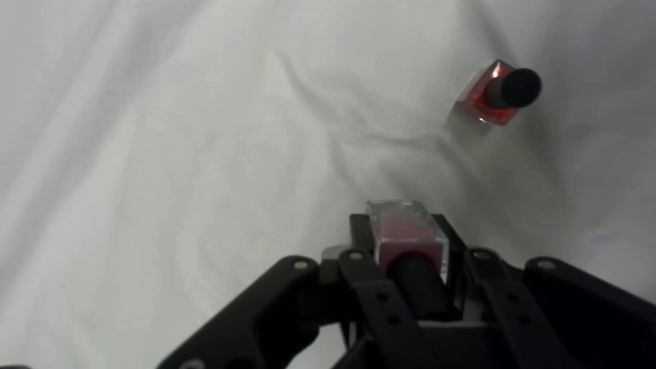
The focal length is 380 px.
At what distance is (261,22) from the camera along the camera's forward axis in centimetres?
26.3

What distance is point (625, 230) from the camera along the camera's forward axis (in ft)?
0.787

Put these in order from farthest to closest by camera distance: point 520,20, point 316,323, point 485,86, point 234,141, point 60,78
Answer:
1. point 60,78
2. point 234,141
3. point 520,20
4. point 485,86
5. point 316,323

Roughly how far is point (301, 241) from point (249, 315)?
0.629 feet

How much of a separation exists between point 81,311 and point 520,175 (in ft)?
1.269

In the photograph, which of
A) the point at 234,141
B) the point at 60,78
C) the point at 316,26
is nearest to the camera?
the point at 316,26

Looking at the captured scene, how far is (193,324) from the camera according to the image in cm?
32.1

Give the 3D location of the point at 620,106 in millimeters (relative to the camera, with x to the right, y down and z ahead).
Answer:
(176, -49, 228)

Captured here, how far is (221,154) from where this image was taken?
0.946 ft

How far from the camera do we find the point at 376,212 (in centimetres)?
16.8

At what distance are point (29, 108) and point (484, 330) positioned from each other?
1.254ft

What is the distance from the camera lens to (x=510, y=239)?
0.255m

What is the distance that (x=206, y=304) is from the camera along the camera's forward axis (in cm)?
31.5

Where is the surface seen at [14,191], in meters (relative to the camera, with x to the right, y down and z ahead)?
(-0.281, 0.005, 0.336)

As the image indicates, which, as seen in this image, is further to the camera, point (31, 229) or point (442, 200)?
point (31, 229)

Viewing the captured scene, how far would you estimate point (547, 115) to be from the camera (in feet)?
0.777

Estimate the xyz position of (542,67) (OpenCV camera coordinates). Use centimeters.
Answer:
(13.1, -7.4, 23.3)

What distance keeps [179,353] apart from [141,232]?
0.265 metres

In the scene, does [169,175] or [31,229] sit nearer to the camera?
[169,175]

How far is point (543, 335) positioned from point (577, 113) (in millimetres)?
200

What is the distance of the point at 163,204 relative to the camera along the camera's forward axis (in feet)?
1.009

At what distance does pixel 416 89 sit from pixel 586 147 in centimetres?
11.2

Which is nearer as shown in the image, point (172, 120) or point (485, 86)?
point (485, 86)
